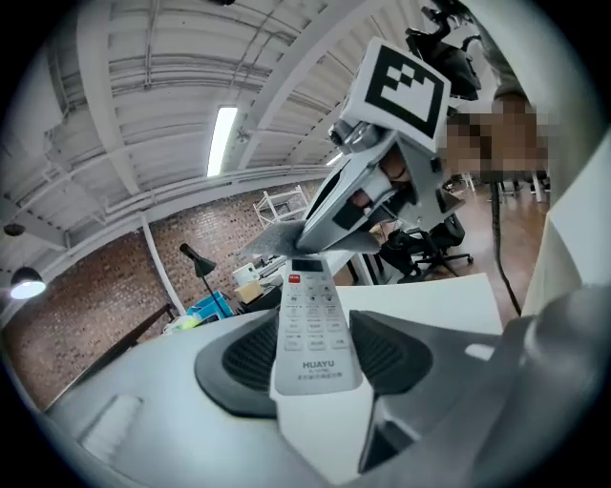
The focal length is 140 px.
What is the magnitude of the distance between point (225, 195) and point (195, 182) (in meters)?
0.72

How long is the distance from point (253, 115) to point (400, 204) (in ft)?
7.94

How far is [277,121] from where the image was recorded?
2061 mm

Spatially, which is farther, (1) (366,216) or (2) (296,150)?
(2) (296,150)

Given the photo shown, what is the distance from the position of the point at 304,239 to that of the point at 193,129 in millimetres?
2454

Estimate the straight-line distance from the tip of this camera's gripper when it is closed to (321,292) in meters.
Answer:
0.01

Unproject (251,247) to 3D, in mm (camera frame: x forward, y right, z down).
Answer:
(132, -54, 7)

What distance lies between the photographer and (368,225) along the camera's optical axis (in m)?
0.13

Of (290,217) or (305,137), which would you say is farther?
(290,217)

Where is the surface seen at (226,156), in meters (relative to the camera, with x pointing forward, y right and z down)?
(2.303, -1.555, -1.597)

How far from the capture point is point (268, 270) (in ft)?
7.13

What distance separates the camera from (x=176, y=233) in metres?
1.98

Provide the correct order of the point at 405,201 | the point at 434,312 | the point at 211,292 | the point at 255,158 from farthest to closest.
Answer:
the point at 255,158
the point at 211,292
the point at 434,312
the point at 405,201

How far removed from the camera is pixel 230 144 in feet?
6.74

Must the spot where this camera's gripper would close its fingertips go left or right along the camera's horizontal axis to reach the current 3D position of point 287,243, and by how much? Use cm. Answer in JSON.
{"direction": "left", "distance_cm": 2.8}

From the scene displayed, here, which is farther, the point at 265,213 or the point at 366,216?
the point at 265,213

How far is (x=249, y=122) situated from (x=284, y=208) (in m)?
2.07

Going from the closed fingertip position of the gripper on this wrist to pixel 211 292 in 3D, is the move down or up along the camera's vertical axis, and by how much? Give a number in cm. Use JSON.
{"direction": "down", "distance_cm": 19.8}

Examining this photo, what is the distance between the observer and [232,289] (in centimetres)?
240.7

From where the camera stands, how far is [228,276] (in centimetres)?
241.9

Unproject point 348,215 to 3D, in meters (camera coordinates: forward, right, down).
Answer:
(0.109, 0.032, -0.019)

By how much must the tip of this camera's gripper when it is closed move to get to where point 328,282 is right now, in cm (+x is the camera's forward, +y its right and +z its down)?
(0.3, 0.9, -1.9)

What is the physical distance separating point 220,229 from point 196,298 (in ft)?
4.38

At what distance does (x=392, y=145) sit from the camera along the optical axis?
79mm

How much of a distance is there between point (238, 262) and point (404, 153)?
9.585 ft

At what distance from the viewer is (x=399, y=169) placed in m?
0.09

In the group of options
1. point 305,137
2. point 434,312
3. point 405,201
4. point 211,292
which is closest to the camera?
point 405,201
